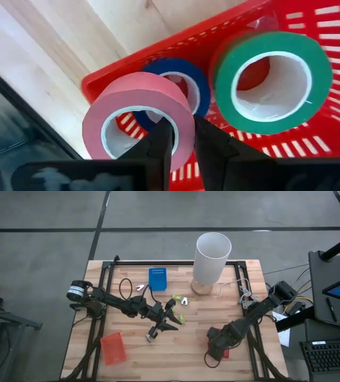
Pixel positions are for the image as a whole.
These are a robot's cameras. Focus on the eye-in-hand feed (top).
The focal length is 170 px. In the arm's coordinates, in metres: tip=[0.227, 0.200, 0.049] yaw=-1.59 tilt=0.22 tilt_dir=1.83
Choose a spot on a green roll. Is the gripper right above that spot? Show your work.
Green roll: pixel (271, 79)
Where the gripper would land: (186, 123)
Error right in the image ≈ 0.061 m
Error up in the image ≈ 0.015 m
Image right, in the arm's axes = (cos(yaw), sin(yaw)) = (cos(-1.59), sin(-1.59)) = (-0.019, -1.000)
Image up, in the arm's axes = (-sin(yaw), cos(yaw)) = (1.000, -0.019)
Move = error right * image right + error up * image up = 0.061 * (-0.019, -1.000) + 0.015 * (1.000, -0.019) = (0.014, -0.061) m
New position = tip + move = (0.227, 0.200) + (0.014, -0.061) = (0.241, 0.139) m
Distance to move = sqrt(0.014^2 + (-0.061)^2) = 0.063 m
Lined up (within 0.02 m)? 0.063 >= 0.02, so no
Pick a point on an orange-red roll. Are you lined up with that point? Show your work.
Orange-red roll: pixel (250, 74)
Where the gripper would land: (186, 123)
Error right in the image ≈ 0.046 m
Error up in the image ≈ 0.017 m
Image right, in the arm's axes = (cos(yaw), sin(yaw)) = (cos(-1.59), sin(-1.59)) = (-0.019, -1.000)
Image up, in the arm's axes = (-sin(yaw), cos(yaw)) = (1.000, -0.019)
Move = error right * image right + error up * image up = 0.046 * (-0.019, -1.000) + 0.017 * (1.000, -0.019) = (0.016, -0.046) m
New position = tip + move = (0.227, 0.200) + (0.016, -0.046) = (0.243, 0.154) m
Distance to move = sqrt(0.016^2 + (-0.046)^2) = 0.049 m
Lined up (within 0.02 m)? 0.049 >= 0.02, so no
